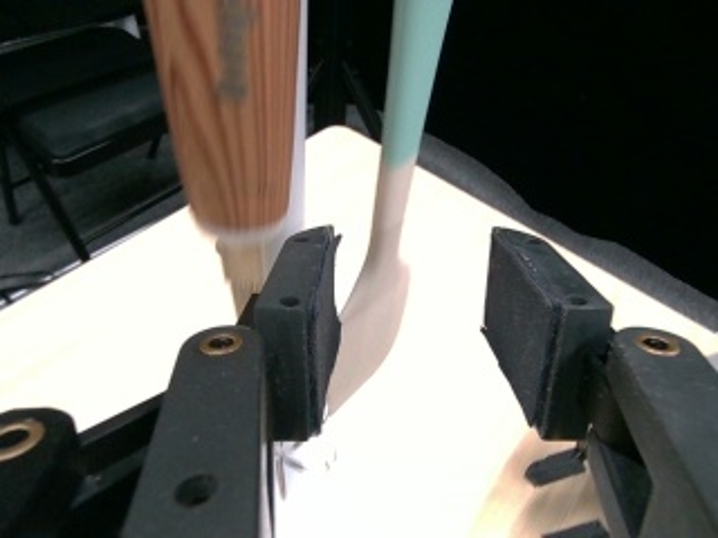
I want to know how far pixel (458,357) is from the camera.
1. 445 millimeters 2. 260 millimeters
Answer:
1
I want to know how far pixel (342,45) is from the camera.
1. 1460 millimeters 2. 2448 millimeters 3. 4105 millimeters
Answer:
1
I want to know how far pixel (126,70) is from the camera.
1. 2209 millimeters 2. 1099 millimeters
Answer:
2
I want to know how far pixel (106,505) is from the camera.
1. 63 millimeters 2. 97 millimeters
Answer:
1
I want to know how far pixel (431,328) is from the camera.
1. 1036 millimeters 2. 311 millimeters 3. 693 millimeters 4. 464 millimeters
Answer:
4
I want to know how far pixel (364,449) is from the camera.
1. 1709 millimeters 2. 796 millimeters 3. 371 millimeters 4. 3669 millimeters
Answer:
3
